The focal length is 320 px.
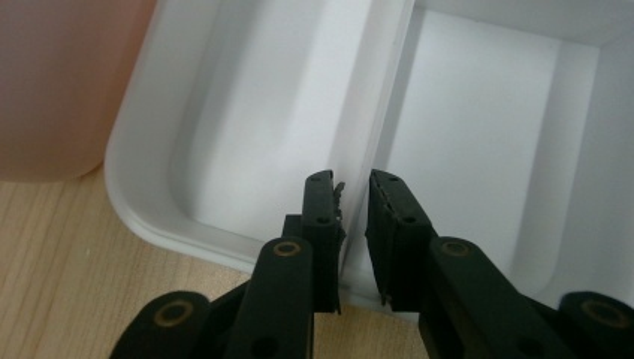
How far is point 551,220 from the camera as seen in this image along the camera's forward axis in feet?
0.333

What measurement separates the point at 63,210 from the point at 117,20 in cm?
7.7

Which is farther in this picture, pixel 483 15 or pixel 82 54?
pixel 483 15

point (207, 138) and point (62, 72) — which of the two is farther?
point (207, 138)

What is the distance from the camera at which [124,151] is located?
10.0cm

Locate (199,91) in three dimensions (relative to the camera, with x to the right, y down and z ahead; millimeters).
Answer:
(-46, -34, 127)

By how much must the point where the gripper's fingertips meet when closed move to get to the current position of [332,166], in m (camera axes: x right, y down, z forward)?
(-0.005, -0.011, -0.006)

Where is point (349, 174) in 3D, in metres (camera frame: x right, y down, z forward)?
(0.011, -0.001, 0.103)

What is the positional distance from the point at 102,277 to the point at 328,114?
0.351ft

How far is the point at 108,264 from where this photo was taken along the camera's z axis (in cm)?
12.5

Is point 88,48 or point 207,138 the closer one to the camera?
point 88,48

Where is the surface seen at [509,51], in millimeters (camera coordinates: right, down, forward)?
(68, -45, 113)

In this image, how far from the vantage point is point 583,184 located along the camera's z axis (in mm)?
100

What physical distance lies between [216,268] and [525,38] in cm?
14.4

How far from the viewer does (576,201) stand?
0.100 m

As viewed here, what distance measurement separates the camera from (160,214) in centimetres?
9.5

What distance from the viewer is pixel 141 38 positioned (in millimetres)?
119

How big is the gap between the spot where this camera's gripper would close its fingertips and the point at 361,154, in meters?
0.017

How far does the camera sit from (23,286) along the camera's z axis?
12.6 cm

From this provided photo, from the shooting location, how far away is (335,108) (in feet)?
0.371

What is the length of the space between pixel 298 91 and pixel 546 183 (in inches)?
3.59

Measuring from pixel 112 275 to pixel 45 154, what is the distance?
0.051 m

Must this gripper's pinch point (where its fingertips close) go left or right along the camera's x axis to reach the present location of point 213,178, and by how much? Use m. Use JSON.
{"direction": "left", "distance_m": 0.045}

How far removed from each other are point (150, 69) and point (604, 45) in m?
0.149

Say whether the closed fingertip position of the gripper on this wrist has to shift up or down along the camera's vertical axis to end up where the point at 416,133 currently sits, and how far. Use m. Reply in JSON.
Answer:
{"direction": "up", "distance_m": 0.022}
